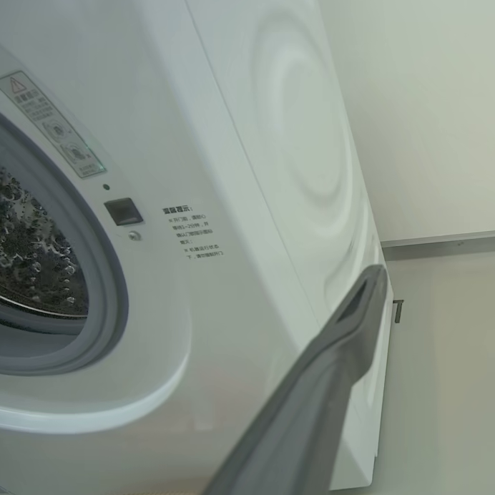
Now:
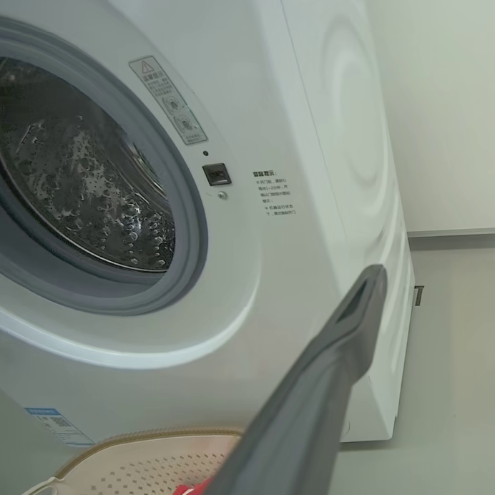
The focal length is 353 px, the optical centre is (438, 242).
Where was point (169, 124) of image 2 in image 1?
[56, 153]
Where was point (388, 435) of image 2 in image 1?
[367, 481]
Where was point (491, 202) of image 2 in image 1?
[470, 206]
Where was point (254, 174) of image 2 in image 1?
[165, 211]
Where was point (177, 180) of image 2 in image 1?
[75, 221]
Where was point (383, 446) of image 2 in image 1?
[364, 491]
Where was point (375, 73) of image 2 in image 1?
[331, 74]
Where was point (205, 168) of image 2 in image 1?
[108, 205]
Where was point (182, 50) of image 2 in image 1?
[50, 62]
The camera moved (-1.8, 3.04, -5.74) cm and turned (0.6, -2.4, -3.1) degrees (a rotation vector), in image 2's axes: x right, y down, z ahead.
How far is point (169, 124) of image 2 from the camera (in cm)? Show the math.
In image 1: (56, 153)
Lens distortion: too large to triangulate
Estimated depth ≈ 30.3 cm
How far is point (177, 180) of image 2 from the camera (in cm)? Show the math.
In image 1: (75, 221)
Lens distortion: too large to triangulate
Estimated depth ≈ 32.6 cm
